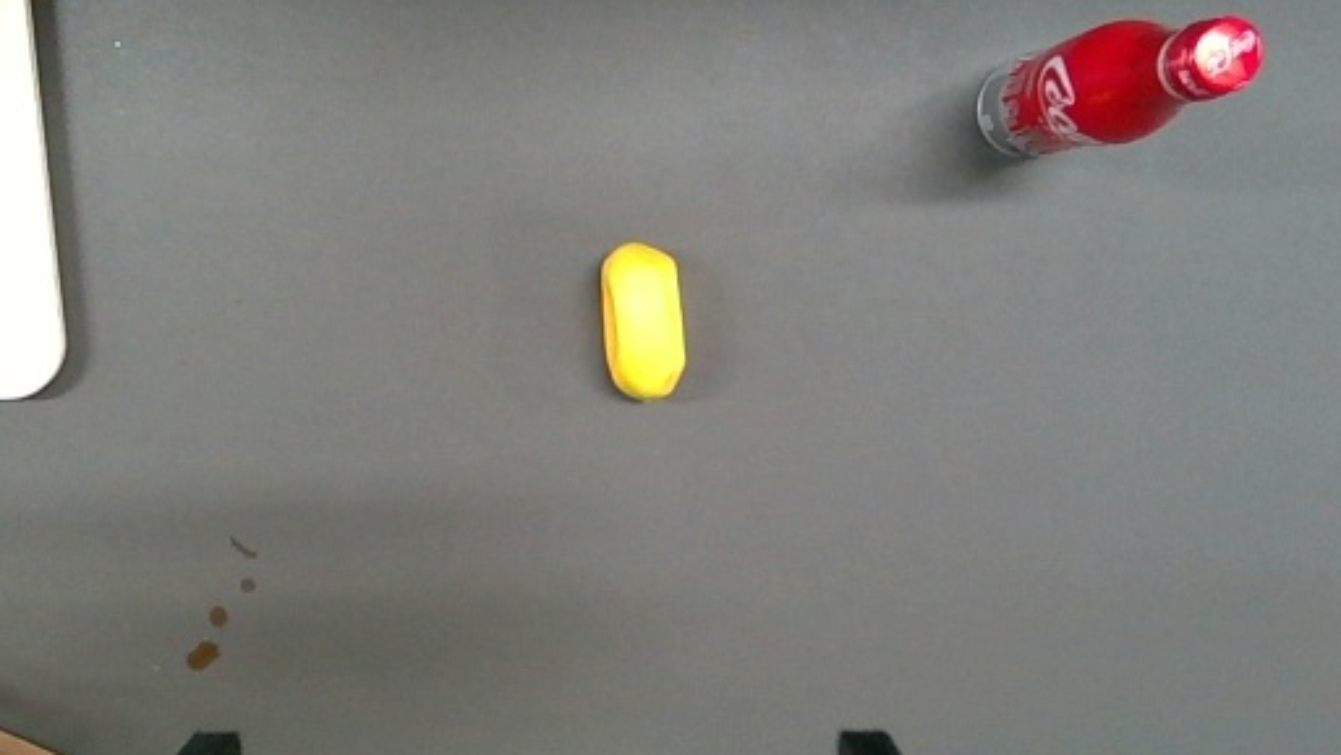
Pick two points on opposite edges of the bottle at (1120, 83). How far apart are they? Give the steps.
Actual size ≈ 4.9 cm
Opposite edges: (1102, 28), (1138, 137)
Size in the image = √((1138 - 1102)² + (137 - 28)²) = 115 px
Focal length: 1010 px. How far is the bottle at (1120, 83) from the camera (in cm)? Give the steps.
Depth = focal length × actual size / size in the image = 1010 × 4.9 / 115 = 43.0 cm
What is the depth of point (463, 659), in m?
0.599
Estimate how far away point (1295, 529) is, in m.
0.579
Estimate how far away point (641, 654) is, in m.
0.597
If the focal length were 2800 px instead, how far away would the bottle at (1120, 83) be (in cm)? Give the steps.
Depth = focal length × actual size / size in the image = 2800 × 4.9 / 115 = 119.3 cm
